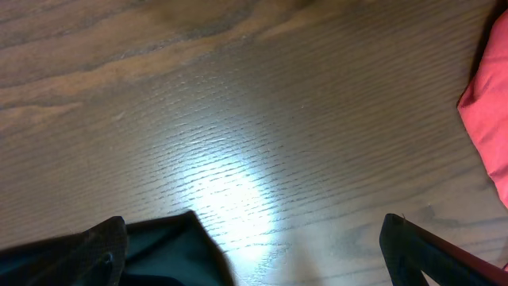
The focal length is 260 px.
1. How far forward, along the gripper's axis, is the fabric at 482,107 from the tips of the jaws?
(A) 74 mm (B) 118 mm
(B)
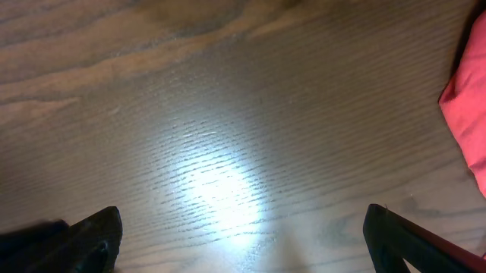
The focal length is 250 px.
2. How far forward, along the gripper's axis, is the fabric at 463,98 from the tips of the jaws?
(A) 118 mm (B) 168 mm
(A)
